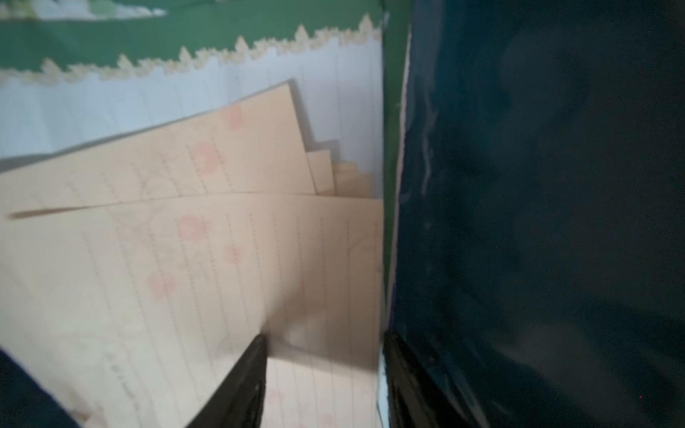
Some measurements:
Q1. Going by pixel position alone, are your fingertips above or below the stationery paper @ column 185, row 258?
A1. below

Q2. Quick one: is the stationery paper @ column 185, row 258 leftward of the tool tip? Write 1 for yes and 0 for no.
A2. 1

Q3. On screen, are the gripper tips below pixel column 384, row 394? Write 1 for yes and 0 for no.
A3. 0

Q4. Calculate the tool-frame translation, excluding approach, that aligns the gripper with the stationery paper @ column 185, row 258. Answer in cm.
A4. 5.3 cm to the left and 3.4 cm up

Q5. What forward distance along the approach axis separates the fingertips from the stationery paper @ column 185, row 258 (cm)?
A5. about 0.8 cm

